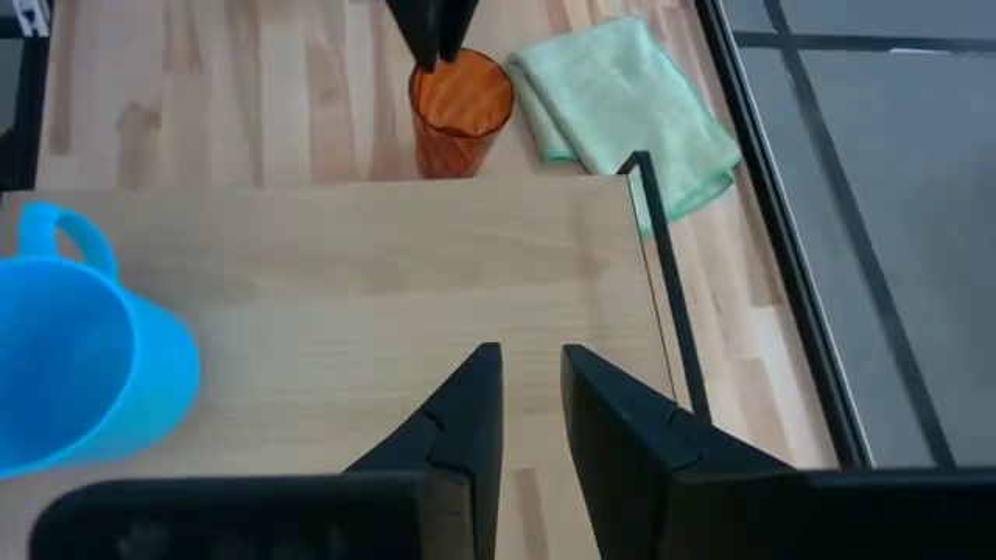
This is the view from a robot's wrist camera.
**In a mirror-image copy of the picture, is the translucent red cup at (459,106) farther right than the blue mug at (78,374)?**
No

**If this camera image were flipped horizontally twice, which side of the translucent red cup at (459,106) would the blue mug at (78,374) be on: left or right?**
Left

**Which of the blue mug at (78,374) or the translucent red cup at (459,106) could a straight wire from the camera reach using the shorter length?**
The blue mug

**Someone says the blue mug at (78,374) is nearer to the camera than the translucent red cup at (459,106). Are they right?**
Yes

